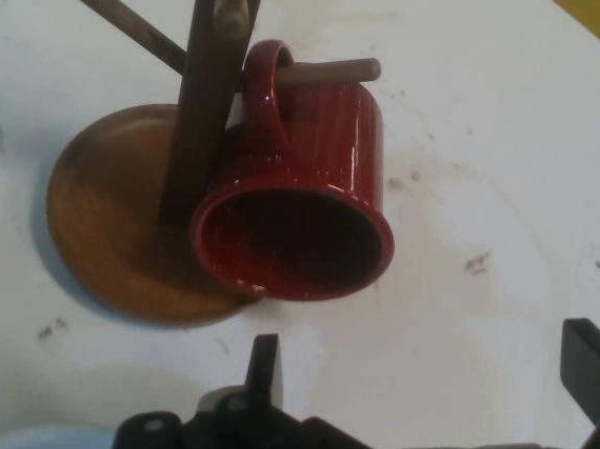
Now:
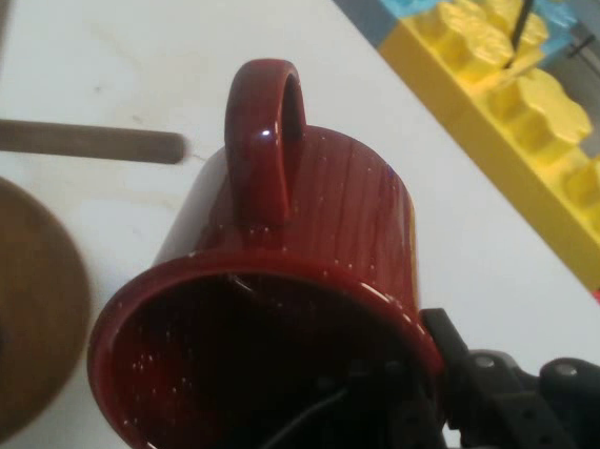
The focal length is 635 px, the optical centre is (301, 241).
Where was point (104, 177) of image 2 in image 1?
hidden
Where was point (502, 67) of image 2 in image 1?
out of view
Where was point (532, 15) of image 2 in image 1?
out of view
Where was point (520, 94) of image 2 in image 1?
out of view
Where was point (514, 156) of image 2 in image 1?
out of view
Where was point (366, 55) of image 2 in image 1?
out of view
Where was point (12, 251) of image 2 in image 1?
hidden
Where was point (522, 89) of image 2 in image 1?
out of view
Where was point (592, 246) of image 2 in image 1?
out of view
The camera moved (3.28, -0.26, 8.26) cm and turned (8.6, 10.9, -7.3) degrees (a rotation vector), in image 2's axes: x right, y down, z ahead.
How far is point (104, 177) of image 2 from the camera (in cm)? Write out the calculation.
Same point in image 1: hidden, so can't triangulate
Depth: about 38.3 cm
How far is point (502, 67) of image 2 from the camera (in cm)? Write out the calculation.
Same point in image 1: out of view, so can't triangulate
Depth: about 129.0 cm
